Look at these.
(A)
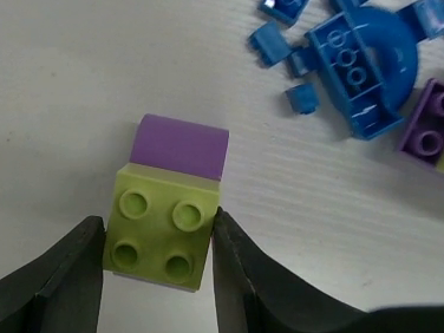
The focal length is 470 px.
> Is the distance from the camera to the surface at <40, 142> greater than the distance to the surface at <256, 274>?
Yes
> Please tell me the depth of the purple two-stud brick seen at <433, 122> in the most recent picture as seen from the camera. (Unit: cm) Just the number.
18.6
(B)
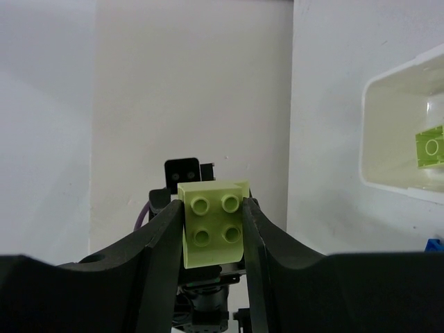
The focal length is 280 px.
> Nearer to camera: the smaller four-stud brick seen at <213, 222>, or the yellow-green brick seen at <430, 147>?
smaller four-stud brick
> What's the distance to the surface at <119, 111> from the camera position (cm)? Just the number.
76.9
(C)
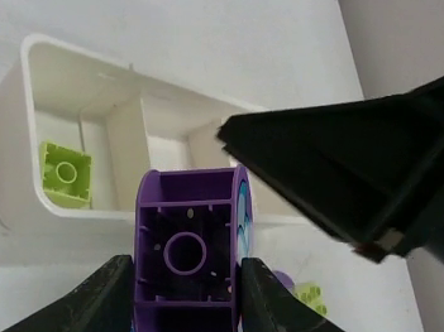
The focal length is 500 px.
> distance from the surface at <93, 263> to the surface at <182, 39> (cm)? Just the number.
23.9
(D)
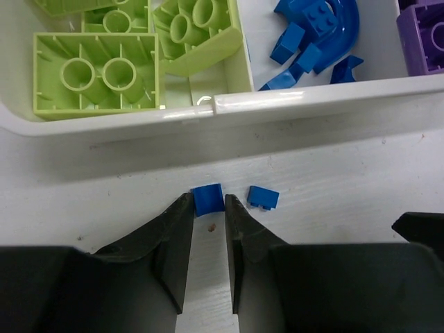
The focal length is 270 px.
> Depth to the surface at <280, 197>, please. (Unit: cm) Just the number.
16.6
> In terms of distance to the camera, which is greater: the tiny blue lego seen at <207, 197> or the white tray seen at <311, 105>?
tiny blue lego
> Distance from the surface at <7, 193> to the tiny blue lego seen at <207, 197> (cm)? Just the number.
10.2
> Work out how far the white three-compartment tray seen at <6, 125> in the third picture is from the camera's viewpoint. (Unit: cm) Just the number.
26.4
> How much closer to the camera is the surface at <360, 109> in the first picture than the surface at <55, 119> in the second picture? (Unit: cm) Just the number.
57.2
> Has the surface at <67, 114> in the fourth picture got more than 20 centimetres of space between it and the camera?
No
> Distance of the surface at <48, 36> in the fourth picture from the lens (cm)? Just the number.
10.2
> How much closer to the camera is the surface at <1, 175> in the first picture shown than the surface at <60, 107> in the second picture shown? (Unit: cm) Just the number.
56.4
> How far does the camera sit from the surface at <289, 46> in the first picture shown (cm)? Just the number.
19.4
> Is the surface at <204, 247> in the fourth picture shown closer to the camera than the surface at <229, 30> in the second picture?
Yes
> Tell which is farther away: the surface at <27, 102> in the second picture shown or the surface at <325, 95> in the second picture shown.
surface at <27, 102> in the second picture shown
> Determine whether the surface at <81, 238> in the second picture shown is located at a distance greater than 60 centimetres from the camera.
Yes
